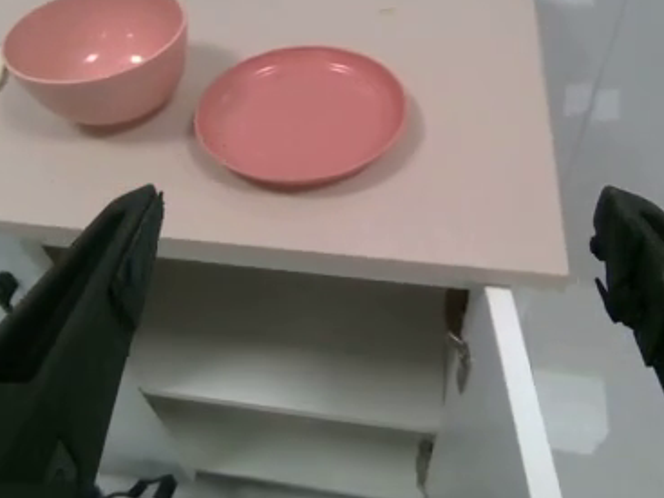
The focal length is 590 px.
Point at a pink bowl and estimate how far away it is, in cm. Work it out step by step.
Position in the image: (94, 49)
Endpoints: (4, 55), (183, 55)
Size in pixels = 183 - 4 = 179 px
True size ≈ 14.4 cm
Distance from the camera = focal length · true size / size in pixels = 590 · 14.4 / 179 = 47.5 cm
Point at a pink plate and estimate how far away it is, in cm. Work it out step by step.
Position in the image: (299, 118)
Endpoints: (196, 116), (404, 116)
Size in pixels = 404 - 196 = 208 px
True size ≈ 16.5 cm
Distance from the camera = focal length · true size / size in pixels = 590 · 16.5 / 208 = 46.8 cm
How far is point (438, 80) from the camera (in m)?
0.510
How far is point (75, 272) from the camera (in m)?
0.097
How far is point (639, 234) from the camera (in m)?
0.107
